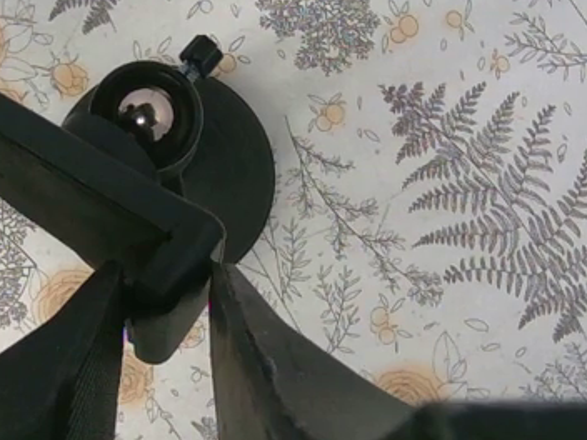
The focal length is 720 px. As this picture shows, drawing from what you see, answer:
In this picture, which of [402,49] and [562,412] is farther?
[402,49]

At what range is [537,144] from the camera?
0.39 metres

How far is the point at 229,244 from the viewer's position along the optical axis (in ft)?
1.18

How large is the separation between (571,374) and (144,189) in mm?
316

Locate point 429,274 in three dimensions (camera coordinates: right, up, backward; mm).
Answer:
(66, -27, -385)

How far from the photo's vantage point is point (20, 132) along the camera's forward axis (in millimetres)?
143

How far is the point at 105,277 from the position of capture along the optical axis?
12.6 cm

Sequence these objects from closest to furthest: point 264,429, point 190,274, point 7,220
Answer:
point 264,429 < point 190,274 < point 7,220

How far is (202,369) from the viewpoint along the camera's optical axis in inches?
14.39

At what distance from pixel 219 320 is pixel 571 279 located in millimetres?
311

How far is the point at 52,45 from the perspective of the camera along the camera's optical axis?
1.160ft

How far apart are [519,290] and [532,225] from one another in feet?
0.11

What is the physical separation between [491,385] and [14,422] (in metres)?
0.35

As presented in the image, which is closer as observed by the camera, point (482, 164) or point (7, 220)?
point (7, 220)

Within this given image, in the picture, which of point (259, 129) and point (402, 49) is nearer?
point (259, 129)

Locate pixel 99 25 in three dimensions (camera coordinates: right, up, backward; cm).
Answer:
(-10.0, 10.0, -35.8)

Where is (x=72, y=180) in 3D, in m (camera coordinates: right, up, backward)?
(-0.045, 0.008, -0.140)

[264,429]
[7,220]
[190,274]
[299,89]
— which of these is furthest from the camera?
[299,89]

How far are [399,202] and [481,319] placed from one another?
0.07 meters

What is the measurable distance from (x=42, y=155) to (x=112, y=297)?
4.1 cm

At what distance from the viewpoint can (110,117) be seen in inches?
6.43

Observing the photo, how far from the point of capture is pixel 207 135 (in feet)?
1.14

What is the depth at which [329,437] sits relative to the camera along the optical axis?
4.2 centimetres
